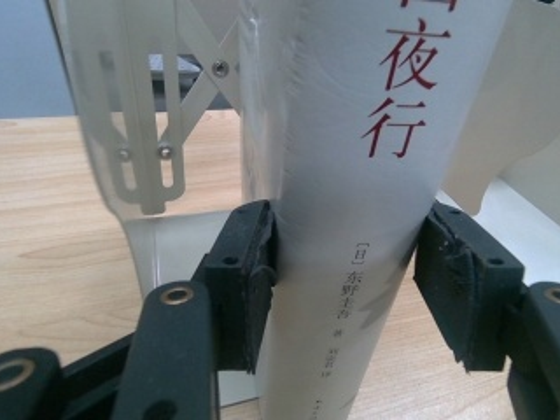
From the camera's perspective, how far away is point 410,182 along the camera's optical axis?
76mm

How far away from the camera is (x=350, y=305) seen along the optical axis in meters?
0.092

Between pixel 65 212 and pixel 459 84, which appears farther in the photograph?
pixel 65 212

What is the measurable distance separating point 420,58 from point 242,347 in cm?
6.1

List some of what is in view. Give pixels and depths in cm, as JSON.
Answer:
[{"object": "white book", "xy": [354, 175], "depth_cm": 7.3}]

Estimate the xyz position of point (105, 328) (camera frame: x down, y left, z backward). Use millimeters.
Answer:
(59, 87, -195)

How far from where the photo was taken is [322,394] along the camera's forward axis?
0.119 meters

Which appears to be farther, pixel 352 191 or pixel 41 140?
pixel 41 140

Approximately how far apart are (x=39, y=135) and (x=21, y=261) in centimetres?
14.9

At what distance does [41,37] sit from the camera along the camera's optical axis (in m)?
1.134

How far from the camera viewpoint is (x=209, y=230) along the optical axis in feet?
0.827

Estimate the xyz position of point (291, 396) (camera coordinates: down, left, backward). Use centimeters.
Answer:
(6.1, -0.4, -12.4)

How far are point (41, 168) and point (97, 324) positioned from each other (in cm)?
15.6

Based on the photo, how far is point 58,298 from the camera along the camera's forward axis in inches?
8.10

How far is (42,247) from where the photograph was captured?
233 mm

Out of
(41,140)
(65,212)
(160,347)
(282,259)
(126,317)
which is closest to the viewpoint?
(160,347)

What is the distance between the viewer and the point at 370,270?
0.286ft

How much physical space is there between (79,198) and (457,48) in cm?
26.9
